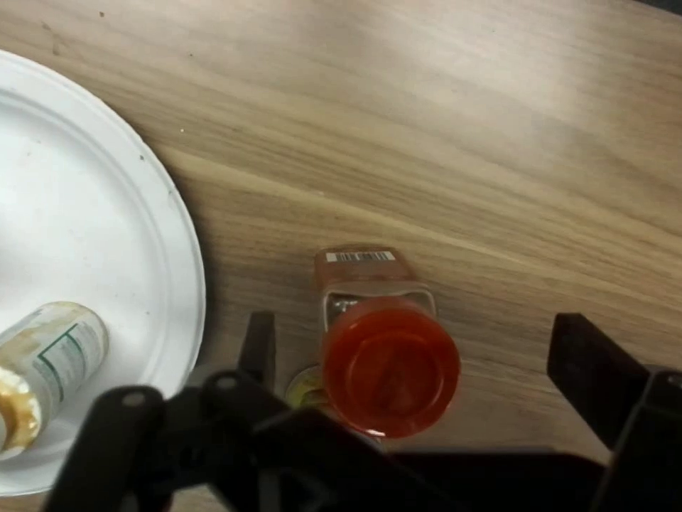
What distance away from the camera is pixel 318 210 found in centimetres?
25.7

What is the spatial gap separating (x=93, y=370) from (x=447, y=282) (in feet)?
0.595

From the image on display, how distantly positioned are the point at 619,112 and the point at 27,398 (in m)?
0.287

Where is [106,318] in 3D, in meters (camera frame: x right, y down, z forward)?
(-0.119, 0.032, 0.260)

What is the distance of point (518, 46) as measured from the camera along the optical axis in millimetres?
248

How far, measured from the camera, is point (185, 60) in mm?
238

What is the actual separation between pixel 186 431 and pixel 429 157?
18.6 cm

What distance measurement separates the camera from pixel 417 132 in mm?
253

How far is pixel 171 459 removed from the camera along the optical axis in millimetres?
109

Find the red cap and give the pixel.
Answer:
(392, 365)

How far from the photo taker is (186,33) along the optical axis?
0.772 feet

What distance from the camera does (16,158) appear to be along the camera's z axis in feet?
0.783

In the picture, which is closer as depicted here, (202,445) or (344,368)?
(202,445)

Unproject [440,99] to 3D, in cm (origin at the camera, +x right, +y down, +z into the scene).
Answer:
(4.7, -7.4, 25.1)

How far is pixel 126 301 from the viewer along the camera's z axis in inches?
10.18

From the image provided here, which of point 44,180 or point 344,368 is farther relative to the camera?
point 44,180

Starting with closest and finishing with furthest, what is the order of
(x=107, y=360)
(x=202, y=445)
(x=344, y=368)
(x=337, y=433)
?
(x=337, y=433) < (x=202, y=445) < (x=344, y=368) < (x=107, y=360)

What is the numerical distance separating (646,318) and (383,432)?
0.612ft
